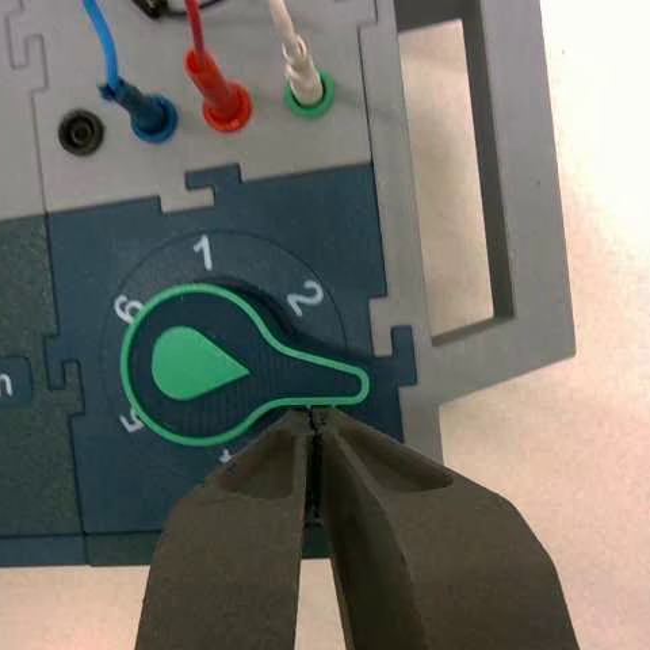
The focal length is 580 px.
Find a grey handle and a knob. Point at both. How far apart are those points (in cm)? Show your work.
Grey handle: at (519, 203), depth ≈ 15.0 cm
Knob: at (201, 370), depth ≈ 14.4 cm
Difference across the image ≈ 9.3 cm
Depth difference = 15.0 − 14.4 = 0.6 cm
Distance = √(difference across the image² + depth difference²) = √(9.3² + 0.6²) = 9.3 cm
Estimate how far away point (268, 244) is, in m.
0.162
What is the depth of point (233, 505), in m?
0.083
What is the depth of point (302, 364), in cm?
14.6
